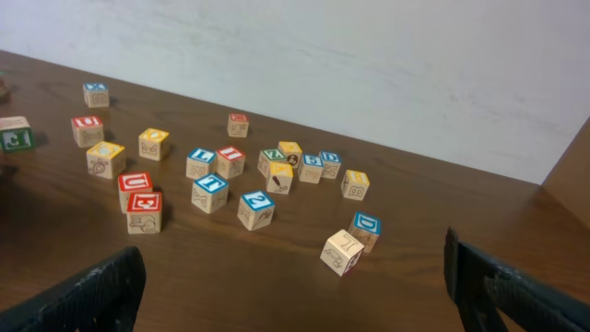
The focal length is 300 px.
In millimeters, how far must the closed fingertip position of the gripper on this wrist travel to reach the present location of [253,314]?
189

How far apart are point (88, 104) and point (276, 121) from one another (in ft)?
1.062

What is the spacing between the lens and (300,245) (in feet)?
1.101

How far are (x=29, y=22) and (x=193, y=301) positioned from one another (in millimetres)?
642

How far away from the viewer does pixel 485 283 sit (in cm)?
7.7

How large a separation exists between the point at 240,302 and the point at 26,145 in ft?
1.075

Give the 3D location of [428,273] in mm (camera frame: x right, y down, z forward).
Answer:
(157, 126, 344)

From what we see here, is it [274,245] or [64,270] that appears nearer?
[64,270]

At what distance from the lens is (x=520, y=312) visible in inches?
2.63

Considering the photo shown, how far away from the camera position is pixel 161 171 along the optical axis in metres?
0.390

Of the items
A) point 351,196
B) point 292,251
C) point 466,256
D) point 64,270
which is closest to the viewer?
point 466,256

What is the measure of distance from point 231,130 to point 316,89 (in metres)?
0.191

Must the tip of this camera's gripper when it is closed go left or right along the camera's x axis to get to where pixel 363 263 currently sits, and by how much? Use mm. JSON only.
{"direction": "right", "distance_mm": 80}

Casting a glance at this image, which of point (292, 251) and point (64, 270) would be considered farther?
point (292, 251)

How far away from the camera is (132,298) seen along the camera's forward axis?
85mm

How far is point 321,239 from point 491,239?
269 millimetres

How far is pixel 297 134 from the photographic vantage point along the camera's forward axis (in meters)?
0.581

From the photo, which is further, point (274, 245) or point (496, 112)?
point (496, 112)

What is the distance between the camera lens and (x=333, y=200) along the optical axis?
42.2 cm

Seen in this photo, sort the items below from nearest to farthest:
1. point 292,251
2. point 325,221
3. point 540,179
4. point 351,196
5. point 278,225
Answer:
point 292,251, point 278,225, point 325,221, point 351,196, point 540,179

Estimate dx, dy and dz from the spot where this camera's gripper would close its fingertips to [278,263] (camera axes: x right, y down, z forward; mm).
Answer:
(-13, 67, 213)

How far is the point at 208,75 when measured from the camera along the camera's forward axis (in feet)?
1.925

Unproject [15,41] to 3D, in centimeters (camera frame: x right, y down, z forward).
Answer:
(-54.0, -23.9, 58.0)

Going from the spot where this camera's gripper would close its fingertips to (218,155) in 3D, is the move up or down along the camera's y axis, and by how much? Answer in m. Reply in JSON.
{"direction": "up", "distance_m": 0.047}

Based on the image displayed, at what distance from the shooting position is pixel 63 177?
0.339 metres

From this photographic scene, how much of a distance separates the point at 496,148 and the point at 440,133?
128 millimetres

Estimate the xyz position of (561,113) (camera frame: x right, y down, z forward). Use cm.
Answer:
(53.1, -10.0, 58.3)
